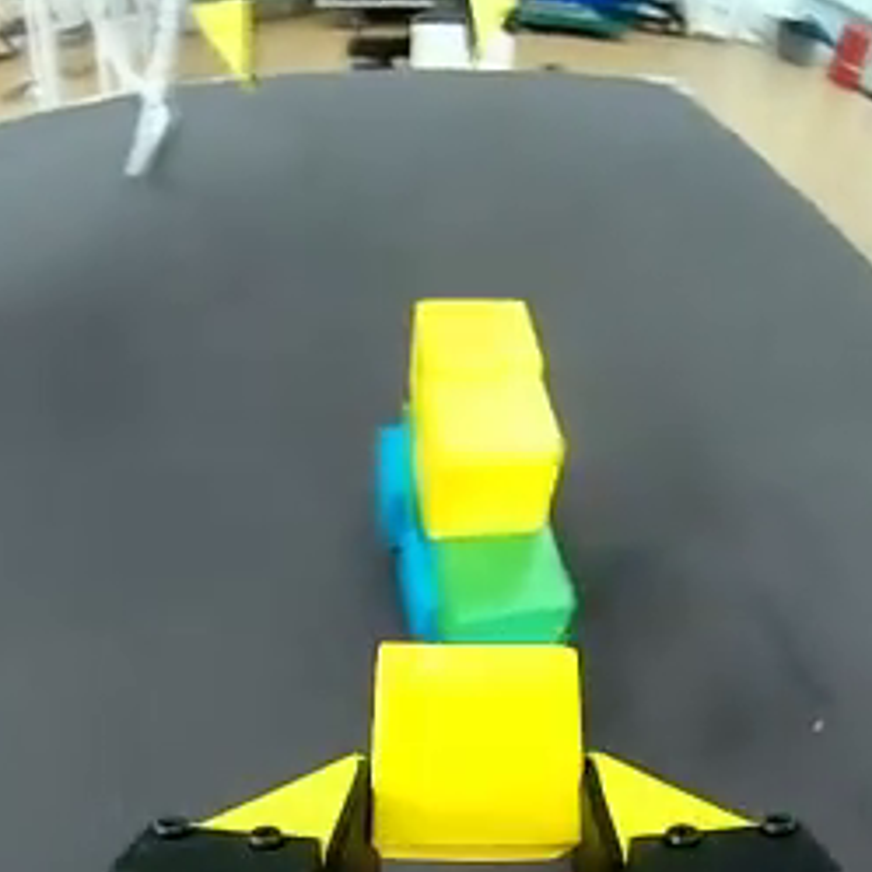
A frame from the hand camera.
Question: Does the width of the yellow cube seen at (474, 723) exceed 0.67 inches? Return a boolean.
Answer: true

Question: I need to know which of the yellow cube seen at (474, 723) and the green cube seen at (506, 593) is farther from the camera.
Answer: the green cube

